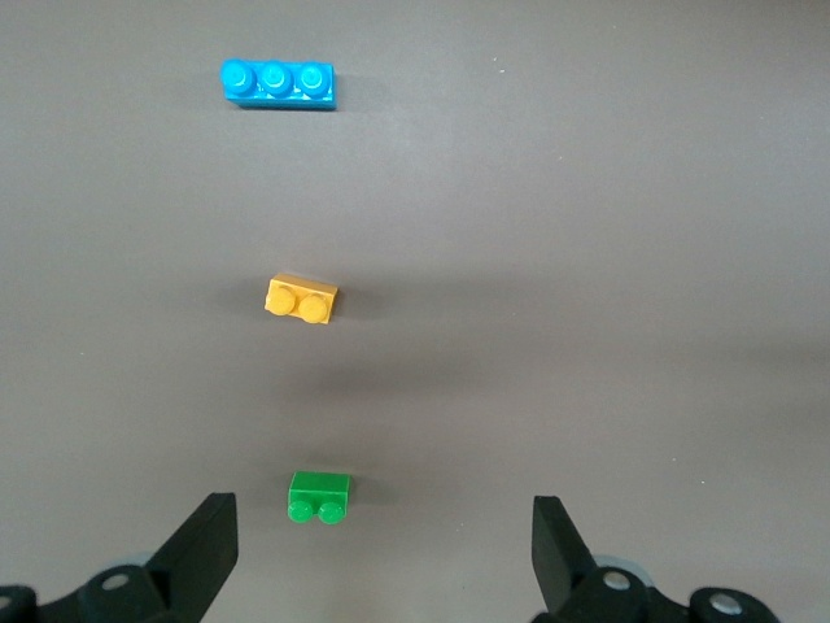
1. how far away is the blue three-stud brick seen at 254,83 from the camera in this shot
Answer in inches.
Maybe 17.2 in.
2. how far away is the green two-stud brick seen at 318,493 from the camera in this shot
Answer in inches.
Maybe 21.2 in.
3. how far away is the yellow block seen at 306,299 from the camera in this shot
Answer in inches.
Maybe 18.7 in.
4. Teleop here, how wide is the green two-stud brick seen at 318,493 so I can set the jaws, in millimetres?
The green two-stud brick seen at 318,493: about 62 mm.
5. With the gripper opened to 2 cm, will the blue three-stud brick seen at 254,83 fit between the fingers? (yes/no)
No
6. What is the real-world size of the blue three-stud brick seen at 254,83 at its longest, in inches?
Best guess, 3.8 in.
